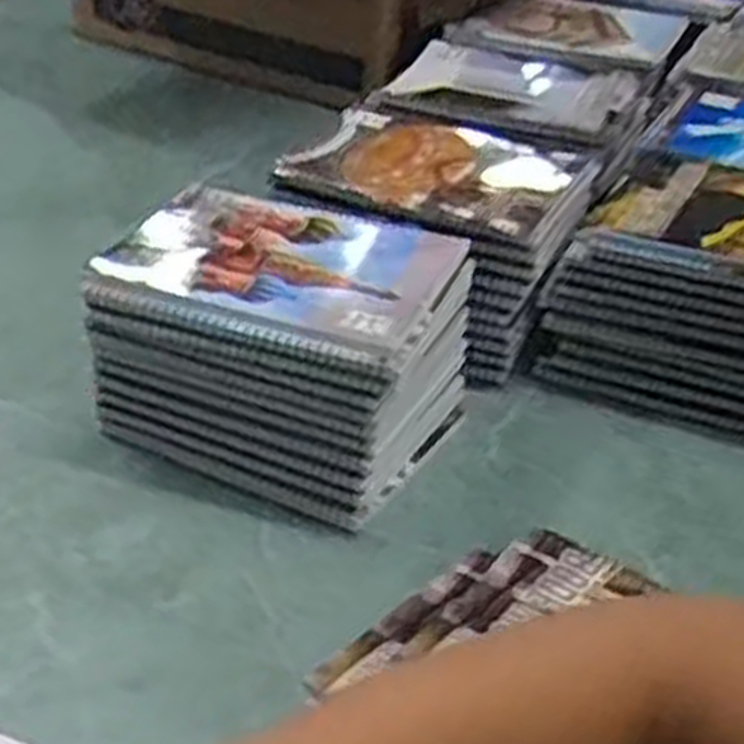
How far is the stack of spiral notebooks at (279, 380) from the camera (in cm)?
77.4
